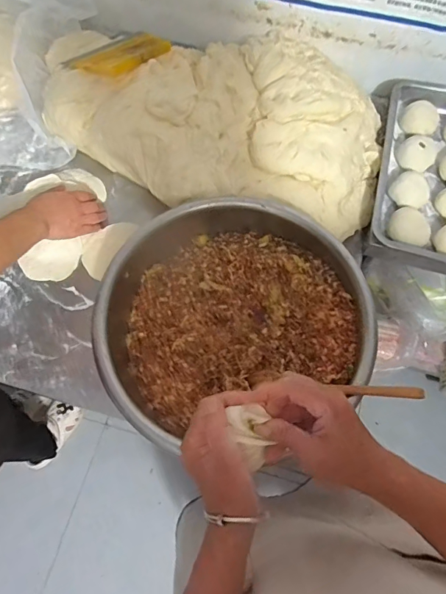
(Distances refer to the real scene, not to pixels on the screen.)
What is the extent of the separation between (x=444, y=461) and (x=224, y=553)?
50.44 inches

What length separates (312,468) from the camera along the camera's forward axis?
37.3cm

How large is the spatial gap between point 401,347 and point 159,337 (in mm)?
851

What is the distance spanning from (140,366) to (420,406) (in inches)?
45.11

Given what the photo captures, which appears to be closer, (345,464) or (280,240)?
(345,464)

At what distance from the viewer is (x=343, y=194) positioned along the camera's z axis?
2.393ft

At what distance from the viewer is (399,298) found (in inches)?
38.59

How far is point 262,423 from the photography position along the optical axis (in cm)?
38.7

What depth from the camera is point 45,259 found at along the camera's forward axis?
2.446 feet

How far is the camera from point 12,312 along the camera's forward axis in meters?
0.70

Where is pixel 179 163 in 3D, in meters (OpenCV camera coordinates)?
(-0.076, -0.233, 0.714)

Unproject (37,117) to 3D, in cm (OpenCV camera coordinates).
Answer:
(-35.8, -34.6, 78.7)

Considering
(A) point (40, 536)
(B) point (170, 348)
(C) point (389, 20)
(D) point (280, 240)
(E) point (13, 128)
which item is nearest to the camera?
(B) point (170, 348)

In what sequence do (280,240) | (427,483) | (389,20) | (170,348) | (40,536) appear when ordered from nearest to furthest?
(427,483) → (170,348) → (280,240) → (389,20) → (40,536)

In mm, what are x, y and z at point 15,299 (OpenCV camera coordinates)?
(-362, 5, 714)

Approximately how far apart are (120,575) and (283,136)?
1.33 metres

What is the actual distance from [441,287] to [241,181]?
59.2 cm

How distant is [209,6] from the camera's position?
844mm

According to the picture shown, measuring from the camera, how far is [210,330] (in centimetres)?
62.1

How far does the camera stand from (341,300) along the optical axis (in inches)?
24.46

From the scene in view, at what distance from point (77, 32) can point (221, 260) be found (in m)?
0.60

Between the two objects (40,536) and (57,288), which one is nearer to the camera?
(57,288)

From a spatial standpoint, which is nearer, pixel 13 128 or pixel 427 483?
pixel 427 483
